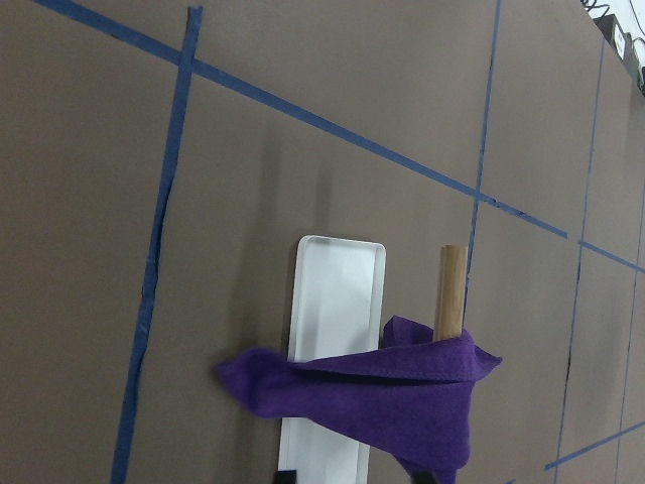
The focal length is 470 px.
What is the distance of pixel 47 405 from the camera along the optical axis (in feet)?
0.888

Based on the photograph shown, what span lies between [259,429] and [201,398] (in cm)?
6.4

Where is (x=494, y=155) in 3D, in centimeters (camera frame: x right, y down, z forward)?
(22.7, -11.8, 62.1)

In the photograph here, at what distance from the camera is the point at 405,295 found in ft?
1.651

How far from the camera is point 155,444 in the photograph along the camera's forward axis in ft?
1.041

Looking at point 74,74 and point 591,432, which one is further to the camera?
point 591,432

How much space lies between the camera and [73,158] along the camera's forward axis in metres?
0.273

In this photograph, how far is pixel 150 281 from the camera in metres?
0.309

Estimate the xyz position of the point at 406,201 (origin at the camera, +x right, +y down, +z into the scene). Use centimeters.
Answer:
(8.8, -4.6, 49.6)

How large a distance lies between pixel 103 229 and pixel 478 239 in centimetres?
46.0

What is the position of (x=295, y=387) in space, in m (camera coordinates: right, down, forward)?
(-0.021, 0.108, 0.355)

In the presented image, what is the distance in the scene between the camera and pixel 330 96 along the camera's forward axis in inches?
16.21

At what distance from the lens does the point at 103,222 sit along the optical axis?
0.286m

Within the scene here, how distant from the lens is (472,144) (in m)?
0.579

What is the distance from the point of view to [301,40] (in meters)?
0.386

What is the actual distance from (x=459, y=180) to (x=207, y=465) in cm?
40.8

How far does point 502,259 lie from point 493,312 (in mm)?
74

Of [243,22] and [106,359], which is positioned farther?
[243,22]

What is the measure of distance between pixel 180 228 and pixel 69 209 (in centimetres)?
7.1

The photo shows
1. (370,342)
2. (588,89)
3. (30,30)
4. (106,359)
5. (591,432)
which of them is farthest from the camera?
(591,432)

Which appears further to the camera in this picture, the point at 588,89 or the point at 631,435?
the point at 631,435

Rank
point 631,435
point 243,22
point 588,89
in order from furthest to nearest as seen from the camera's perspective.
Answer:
point 631,435 > point 588,89 > point 243,22

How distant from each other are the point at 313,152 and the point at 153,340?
0.652 feet
